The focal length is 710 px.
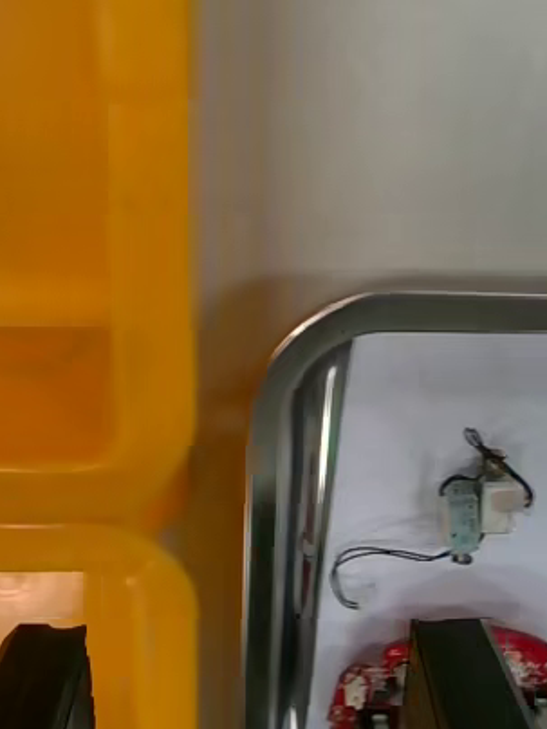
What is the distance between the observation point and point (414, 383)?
0.228 metres

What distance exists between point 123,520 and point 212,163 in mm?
99

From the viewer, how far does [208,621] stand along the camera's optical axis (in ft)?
0.885

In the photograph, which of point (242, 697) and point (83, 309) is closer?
point (83, 309)

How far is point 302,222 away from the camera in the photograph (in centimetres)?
20.5

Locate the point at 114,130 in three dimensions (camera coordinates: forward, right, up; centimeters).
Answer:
(12.5, -2.9, 4.2)

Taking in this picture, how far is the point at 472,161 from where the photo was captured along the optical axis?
20.0 cm

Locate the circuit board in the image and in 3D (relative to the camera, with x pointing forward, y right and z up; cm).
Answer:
[367, 690], at (27.2, 3.5, -12.1)

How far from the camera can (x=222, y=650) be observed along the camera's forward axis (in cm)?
27.5

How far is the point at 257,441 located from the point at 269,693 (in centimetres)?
10.5

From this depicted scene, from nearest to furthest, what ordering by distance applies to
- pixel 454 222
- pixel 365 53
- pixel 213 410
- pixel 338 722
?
pixel 365 53 < pixel 454 222 < pixel 213 410 < pixel 338 722

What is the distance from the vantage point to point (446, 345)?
22.3 centimetres

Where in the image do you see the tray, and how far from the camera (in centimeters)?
(275, 475), 20.8 centimeters

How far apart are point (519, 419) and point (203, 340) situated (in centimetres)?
10.8

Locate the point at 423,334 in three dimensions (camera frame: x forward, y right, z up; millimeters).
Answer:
(221, 46, 9)

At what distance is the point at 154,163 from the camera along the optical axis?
12.8 cm

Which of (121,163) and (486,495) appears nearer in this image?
(121,163)

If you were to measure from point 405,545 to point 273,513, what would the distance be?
2.63 inches

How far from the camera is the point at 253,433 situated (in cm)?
20.1
